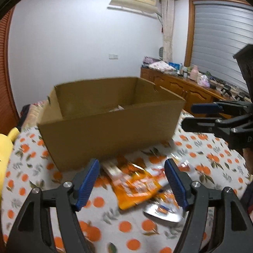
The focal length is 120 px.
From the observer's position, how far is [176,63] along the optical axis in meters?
1.790

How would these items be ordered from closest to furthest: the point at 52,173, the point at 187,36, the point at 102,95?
the point at 52,173 → the point at 102,95 → the point at 187,36

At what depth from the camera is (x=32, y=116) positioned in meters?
0.723

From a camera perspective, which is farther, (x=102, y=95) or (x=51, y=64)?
(x=51, y=64)

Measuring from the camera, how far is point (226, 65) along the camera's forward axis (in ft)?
3.460

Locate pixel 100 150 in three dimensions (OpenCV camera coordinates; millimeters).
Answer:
(-51, 47, 224)

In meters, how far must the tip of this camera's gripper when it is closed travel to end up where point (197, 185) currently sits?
0.077

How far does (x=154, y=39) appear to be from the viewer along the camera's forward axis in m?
1.906

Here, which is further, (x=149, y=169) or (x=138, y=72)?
(x=138, y=72)

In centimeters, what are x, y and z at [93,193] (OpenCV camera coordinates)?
(-6.1, 11.8, 18.3)

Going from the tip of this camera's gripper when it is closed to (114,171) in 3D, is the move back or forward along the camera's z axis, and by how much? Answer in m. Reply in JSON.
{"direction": "forward", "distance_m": 0.074}

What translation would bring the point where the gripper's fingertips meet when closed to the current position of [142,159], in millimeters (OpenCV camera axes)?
(30, 34, 129)

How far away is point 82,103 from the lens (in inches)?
14.95

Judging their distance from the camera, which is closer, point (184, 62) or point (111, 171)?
point (111, 171)

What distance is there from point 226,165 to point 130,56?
2.251 metres

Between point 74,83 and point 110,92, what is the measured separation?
13.1 centimetres

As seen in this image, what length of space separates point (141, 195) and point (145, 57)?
238.4 centimetres

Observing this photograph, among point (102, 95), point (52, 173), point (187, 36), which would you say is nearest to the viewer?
point (52, 173)

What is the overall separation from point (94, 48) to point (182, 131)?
1.953 meters

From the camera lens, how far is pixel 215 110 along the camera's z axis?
156 mm

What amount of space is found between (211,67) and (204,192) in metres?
1.962

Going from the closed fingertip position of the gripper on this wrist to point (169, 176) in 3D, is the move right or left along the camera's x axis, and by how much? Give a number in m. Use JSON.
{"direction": "right", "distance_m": 0.031}

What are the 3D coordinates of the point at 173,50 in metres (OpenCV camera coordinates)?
(0.841, -1.422, 1.762)

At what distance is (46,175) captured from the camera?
0.642 ft

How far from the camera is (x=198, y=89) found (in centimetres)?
119.9

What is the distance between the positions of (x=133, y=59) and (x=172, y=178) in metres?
2.340

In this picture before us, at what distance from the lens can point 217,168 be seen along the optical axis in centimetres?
22.9
